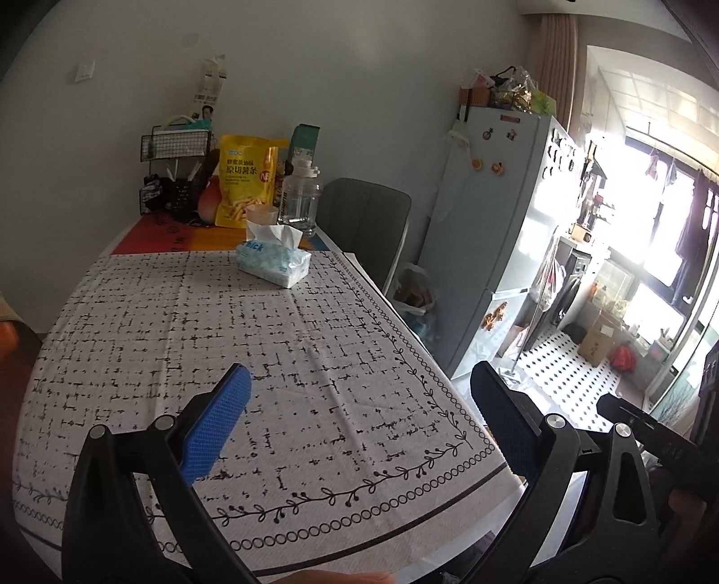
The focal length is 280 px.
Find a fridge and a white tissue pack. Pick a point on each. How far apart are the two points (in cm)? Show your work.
Fridge: pixel (510, 179), depth: about 101.0 cm
White tissue pack: pixel (270, 256), depth: about 53.3 cm
Offset in the image plane: about 93.4 cm
Depth offset = 101.0 - 53.3 = 47.7 cm
Total distance = sqrt(offset in the image plane^2 + depth offset^2) = sqrt(93.4^2 + 47.7^2) = 104.9 cm
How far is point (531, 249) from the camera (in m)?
1.170
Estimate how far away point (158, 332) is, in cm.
34.2
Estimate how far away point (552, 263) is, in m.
1.441
